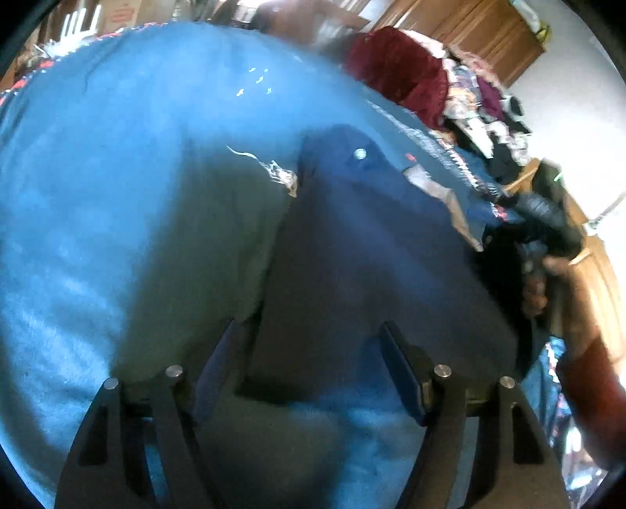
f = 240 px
What's the distance from my viewpoint to the spot at (480, 383) in m? Leave out the unit.
0.066

Where along the depth axis is the spot at (282, 153), counting from the camera in m? Leave out the unit.
0.225

The spot at (369, 106) is how far from the camera in m? Leave out the unit.
0.577

Please compute the straight-line distance between the spot at (282, 153) and the spot at (469, 229). Report lengths in m. Leave out the unit.
0.448

What's the z-distance of the spot at (159, 193) from the camera in m? Leave out the unit.
0.121

I want to know how far the spot at (346, 291) is from the camera. Report lengths in m. Leave out the unit.
0.149

Quick check: how far is the spot at (480, 383) from the spot at (369, 106) in m? Leave out the unit.
0.717

